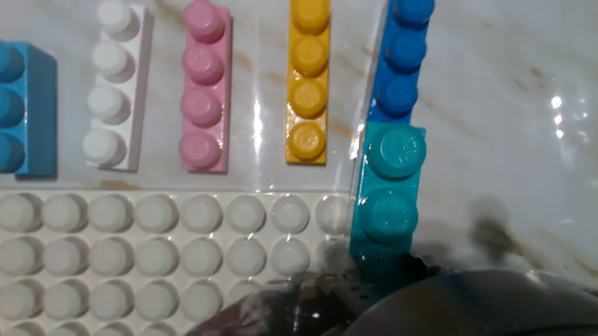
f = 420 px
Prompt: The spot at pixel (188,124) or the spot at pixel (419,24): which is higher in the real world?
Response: The spot at pixel (419,24).

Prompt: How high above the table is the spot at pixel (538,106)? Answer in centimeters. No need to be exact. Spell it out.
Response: Zero centimetres.

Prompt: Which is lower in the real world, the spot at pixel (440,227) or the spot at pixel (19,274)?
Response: The spot at pixel (440,227).

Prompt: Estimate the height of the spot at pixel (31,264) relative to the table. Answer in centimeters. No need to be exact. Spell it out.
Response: Four centimetres.

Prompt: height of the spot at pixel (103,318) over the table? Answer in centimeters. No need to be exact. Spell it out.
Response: Four centimetres.

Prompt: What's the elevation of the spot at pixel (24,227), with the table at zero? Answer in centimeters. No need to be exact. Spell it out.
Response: Four centimetres.

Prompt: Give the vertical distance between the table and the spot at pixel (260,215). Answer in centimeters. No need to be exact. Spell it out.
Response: Four centimetres.

